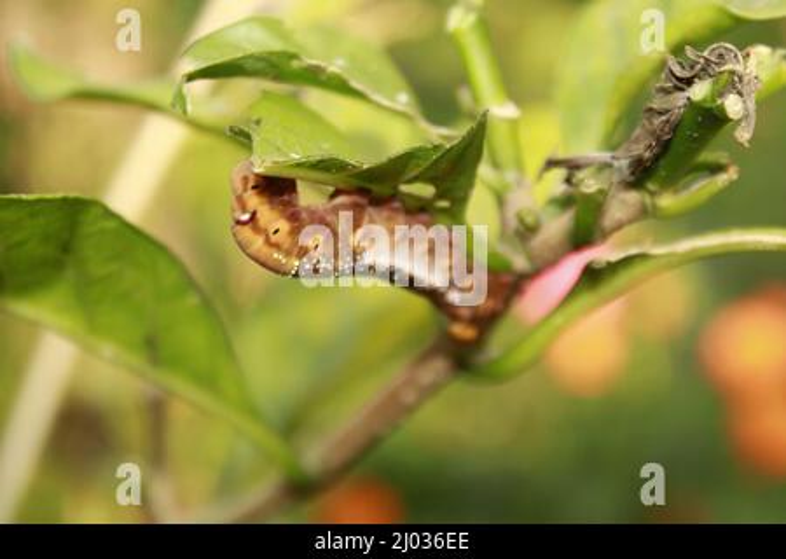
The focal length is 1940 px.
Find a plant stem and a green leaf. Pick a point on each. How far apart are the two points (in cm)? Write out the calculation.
Plant stem: at (357, 434), depth ≈ 37.4 cm
Green leaf: at (297, 62), depth ≈ 32.5 cm
Difference across the image ≈ 6.7 cm
Depth difference = 37.4 - 32.5 = 4.9 cm
Total distance = √(difference across the image² + depth difference²) = √(6.7² + 4.9²) = 8.3 cm
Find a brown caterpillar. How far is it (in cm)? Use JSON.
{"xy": [289, 252], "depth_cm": 31.2}
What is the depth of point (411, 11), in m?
0.55
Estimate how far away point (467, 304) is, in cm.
33.9
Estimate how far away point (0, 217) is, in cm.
32.9
